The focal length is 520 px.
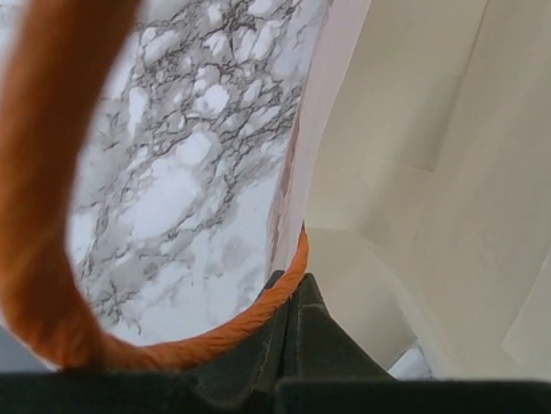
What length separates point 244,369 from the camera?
0.08m

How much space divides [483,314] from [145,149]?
30.7 cm

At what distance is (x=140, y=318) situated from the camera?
1.511ft

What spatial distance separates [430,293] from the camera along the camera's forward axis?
0.40 metres

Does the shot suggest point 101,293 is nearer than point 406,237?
No

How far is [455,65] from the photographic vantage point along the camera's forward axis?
38.4 cm

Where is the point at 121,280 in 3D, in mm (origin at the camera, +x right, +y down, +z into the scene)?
(-133, 64, 465)

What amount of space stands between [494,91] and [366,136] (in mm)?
101

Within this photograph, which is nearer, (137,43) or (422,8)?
(422,8)

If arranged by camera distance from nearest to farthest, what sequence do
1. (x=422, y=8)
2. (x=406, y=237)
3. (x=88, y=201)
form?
(x=422, y=8)
(x=406, y=237)
(x=88, y=201)

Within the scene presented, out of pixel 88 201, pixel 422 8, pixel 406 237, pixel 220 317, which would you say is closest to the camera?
pixel 422 8

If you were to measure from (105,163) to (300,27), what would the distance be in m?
0.20

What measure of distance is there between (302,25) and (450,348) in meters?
0.28

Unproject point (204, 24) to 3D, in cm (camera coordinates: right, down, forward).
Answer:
(-5.7, -14.8, 43.2)

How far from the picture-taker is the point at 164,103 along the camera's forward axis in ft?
1.46

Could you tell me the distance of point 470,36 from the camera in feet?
1.25

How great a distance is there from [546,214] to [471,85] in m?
0.11

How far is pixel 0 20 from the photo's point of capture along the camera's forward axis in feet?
1.62

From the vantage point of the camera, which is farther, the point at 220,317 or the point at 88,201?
the point at 88,201

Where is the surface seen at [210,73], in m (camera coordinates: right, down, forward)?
(-0.052, -0.108, 0.432)

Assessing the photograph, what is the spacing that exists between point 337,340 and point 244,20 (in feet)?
1.22

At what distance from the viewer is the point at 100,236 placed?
47.0 cm

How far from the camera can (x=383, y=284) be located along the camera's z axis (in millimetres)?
407
